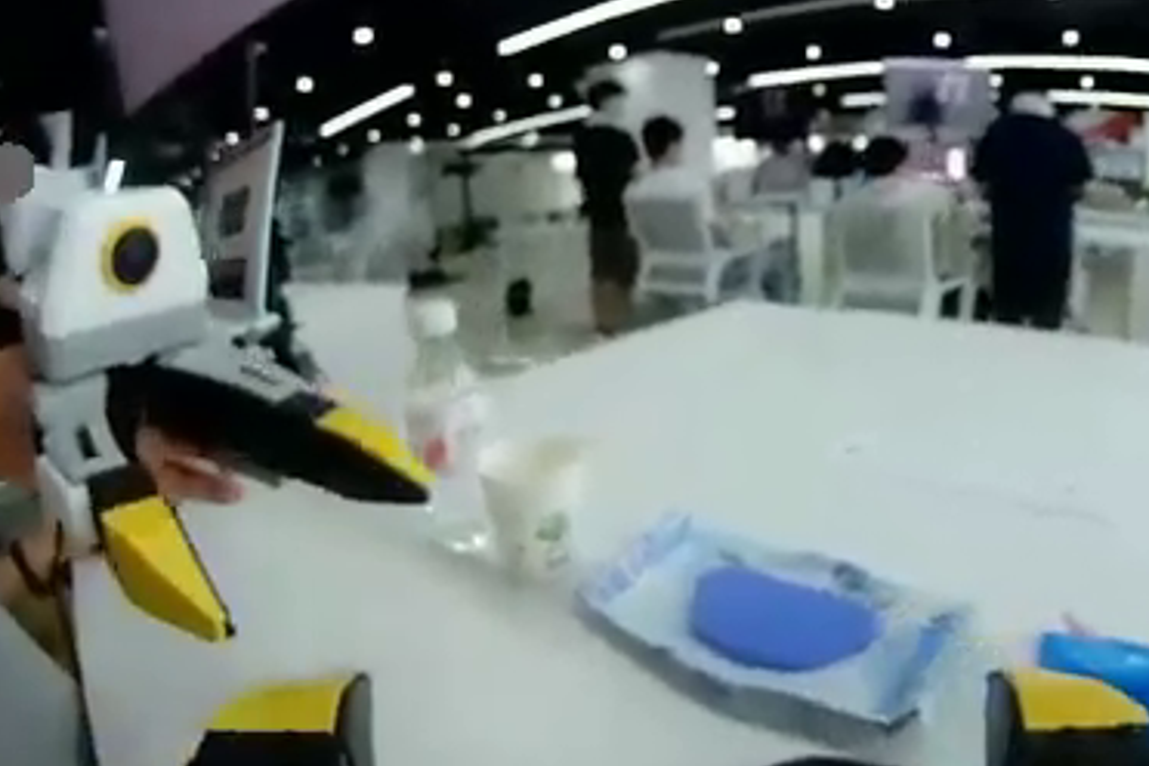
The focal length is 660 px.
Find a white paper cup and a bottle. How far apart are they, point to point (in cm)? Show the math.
White paper cup: pixel (529, 554), depth ≈ 39.0 cm
Bottle: pixel (443, 406), depth ≈ 41.8 cm
Offset across the image ≈ 11.1 cm
Depth offset = 41.8 − 39.0 = 2.8 cm
Total distance = √(offset across the image² + depth offset²) = √(11.1² + 2.8²) = 11.4 cm
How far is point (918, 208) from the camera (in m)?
2.369
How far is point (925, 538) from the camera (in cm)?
41.5
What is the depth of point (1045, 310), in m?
2.377
